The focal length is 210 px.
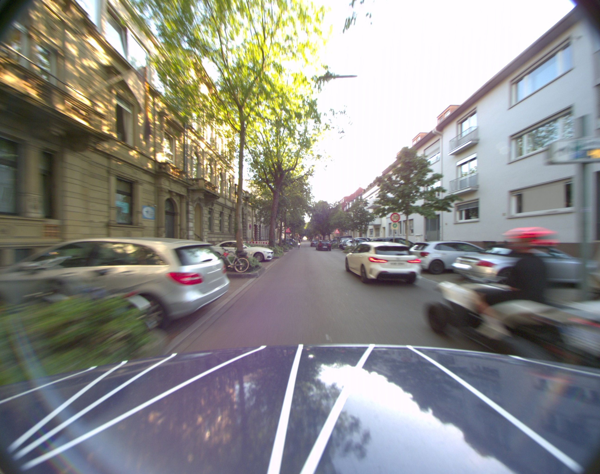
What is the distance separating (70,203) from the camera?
746 cm

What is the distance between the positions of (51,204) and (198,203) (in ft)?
30.5

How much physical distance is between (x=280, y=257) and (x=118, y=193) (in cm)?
1057

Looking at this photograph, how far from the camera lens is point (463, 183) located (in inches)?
598

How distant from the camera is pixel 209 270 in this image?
4015 millimetres

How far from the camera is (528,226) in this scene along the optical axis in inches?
421

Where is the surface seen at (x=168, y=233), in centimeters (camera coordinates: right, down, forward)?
(-856, -38, 1364)

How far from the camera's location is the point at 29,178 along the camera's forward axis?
6.46 meters

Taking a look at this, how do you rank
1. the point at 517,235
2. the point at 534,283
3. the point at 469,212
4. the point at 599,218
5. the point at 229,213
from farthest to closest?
the point at 229,213 > the point at 469,212 > the point at 517,235 > the point at 599,218 > the point at 534,283

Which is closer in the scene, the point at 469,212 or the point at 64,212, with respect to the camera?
the point at 64,212

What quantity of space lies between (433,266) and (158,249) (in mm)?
9744

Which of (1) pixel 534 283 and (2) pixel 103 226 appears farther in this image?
(2) pixel 103 226

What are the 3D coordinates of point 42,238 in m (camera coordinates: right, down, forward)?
(-8.37, -0.03, 6.83)

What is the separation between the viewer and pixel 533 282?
6.94 feet

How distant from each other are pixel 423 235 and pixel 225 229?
19894 mm

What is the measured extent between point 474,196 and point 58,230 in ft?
69.4

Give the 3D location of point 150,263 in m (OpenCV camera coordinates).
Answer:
(-2.39, 0.38, 3.34)

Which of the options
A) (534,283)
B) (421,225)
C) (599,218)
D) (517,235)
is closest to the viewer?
(534,283)

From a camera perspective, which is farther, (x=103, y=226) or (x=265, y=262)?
(x=265, y=262)

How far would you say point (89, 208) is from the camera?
27.5 ft

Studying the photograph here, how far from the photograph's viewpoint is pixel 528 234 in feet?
35.0

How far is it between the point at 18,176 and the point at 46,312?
7101 millimetres

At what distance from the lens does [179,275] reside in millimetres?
3360
